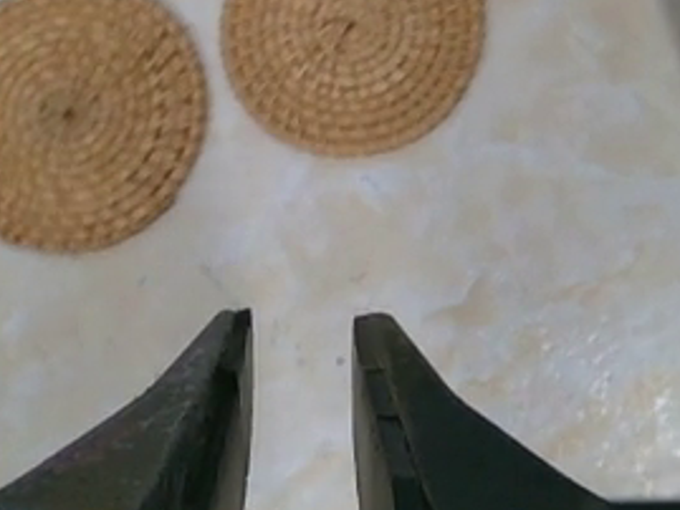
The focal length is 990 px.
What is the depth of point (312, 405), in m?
0.348
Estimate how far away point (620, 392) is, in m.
0.338
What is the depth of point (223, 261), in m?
0.361
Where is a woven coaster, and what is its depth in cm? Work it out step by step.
Position in the image: (352, 31)
Endpoints: (223, 29), (484, 29)
Apparent span = 484 - 223 = 261 px
True span ~ 9.7 cm
Depth = focal length * true span / apparent span = 990 * 9.7 / 261 = 36.8 cm
